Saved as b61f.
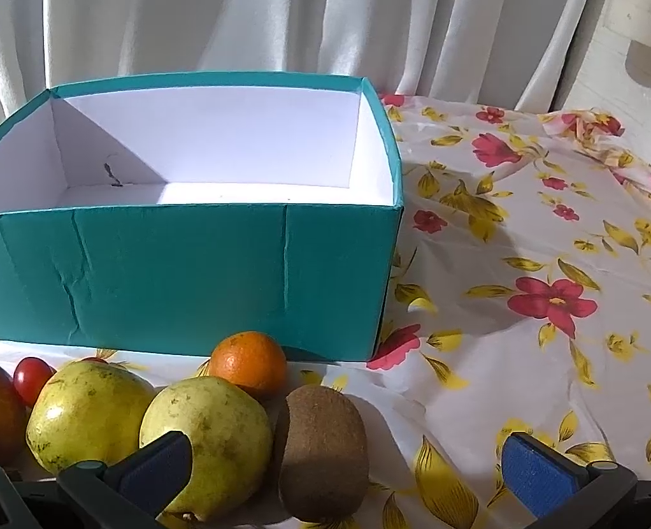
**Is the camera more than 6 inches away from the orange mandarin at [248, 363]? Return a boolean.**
True

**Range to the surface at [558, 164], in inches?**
21.2

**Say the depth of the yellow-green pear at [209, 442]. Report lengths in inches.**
7.0

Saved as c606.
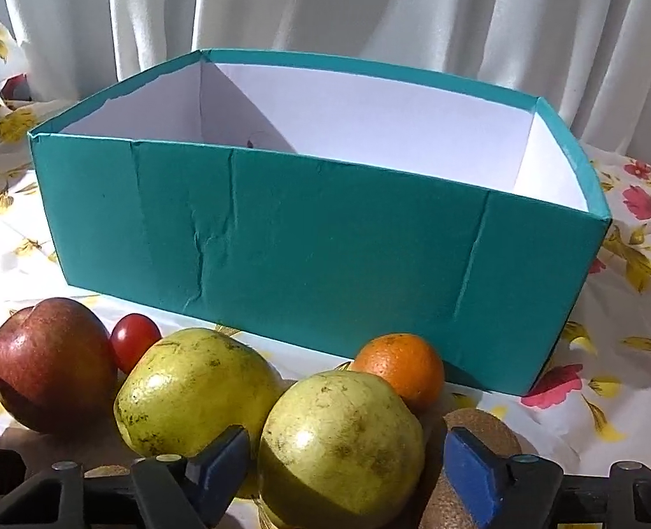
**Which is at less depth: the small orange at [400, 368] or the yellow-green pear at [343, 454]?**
yellow-green pear

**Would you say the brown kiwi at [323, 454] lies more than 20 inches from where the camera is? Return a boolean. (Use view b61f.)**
False

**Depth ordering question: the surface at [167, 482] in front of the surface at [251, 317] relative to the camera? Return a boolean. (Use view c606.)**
True

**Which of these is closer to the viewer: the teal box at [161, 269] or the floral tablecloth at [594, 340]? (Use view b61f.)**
teal box

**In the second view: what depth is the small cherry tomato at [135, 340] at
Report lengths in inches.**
7.6

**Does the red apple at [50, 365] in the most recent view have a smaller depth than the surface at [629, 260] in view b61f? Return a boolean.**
True

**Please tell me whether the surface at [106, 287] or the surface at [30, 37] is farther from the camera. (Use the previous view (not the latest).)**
surface at [30, 37]

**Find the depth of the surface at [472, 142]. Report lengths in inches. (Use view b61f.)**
21.5

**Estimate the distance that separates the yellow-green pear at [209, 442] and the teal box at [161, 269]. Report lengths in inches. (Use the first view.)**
3.6

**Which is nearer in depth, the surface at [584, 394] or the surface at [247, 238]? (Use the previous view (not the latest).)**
surface at [247, 238]

